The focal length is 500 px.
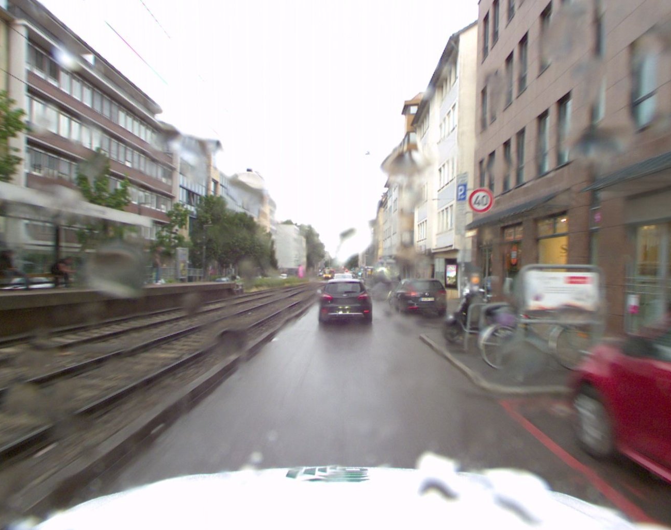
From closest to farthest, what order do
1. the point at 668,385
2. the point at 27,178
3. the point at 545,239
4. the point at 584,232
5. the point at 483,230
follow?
the point at 668,385, the point at 584,232, the point at 545,239, the point at 483,230, the point at 27,178

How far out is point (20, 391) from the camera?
21.6 ft

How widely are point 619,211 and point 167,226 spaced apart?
42998mm

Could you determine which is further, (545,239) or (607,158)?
(545,239)

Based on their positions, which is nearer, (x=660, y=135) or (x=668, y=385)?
(x=668, y=385)

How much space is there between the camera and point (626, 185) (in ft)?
35.7

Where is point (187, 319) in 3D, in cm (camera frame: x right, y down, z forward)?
(-527, 192, 1754)

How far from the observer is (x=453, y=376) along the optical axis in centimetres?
760

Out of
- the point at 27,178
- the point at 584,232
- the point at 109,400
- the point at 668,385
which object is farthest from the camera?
the point at 27,178

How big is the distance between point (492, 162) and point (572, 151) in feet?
27.9

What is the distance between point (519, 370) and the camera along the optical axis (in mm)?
7333

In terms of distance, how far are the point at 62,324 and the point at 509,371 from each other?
13409 millimetres

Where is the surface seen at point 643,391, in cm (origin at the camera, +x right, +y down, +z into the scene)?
(217, 88, 357)

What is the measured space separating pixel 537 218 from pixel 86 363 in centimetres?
1415

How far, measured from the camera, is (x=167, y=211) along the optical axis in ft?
157

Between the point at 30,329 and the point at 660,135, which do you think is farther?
the point at 30,329

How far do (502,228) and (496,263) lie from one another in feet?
4.76

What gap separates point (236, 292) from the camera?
38.4 metres

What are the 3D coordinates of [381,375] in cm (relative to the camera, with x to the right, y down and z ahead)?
(71, 170, 776)

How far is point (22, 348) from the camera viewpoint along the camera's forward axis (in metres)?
10.5

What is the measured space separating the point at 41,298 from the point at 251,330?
5704 millimetres

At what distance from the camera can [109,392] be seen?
22.9 feet

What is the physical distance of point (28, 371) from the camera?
7.93 metres
